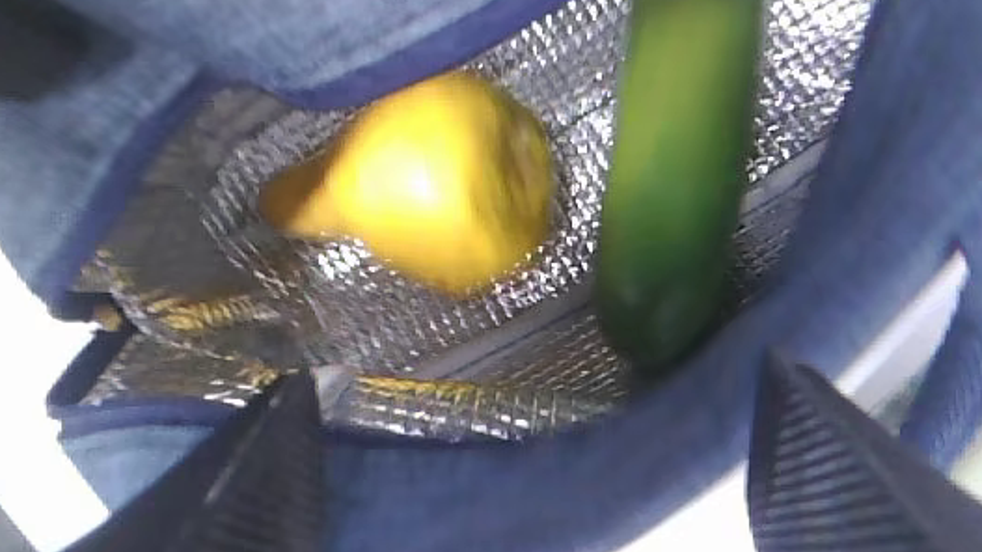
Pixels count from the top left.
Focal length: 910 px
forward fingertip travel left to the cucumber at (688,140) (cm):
11.4
